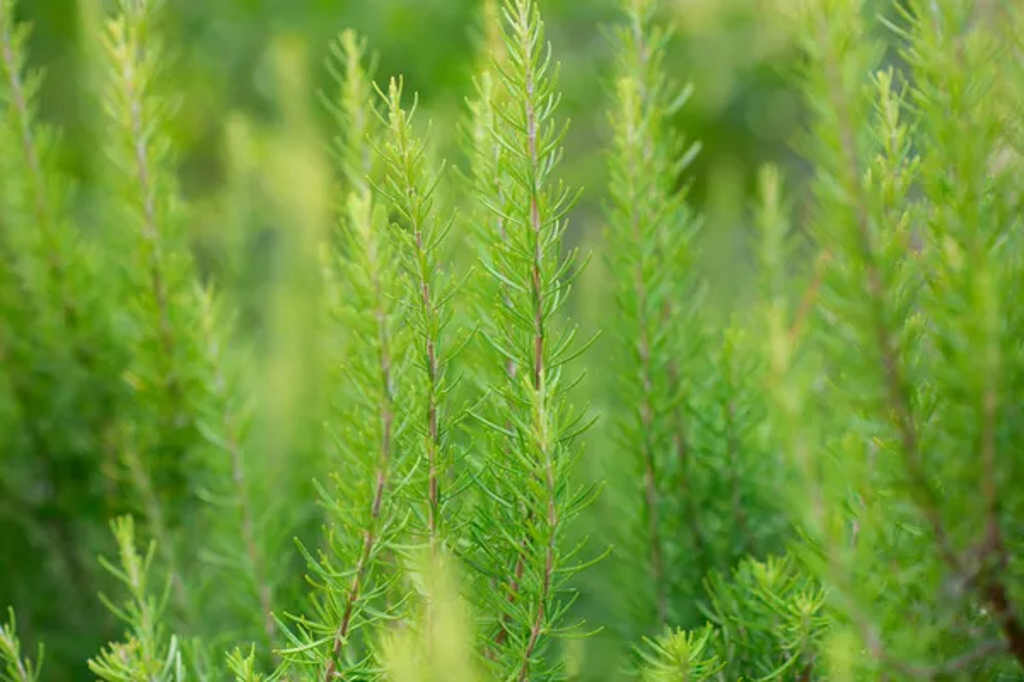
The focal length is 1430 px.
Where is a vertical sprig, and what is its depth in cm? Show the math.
Pixel: (424, 294)
Edges: (400, 82), (437, 546)
Size in the image = sqrt((437 - 400)**2 + (546 - 82)**2) = 465 px
Real size ~ 16.0 cm
Distance = focal length * real size / size in the image = 1430 * 16.0 / 465 = 49.2 cm
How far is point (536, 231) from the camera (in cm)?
49.2
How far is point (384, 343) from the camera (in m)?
0.484
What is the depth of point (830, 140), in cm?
42.3
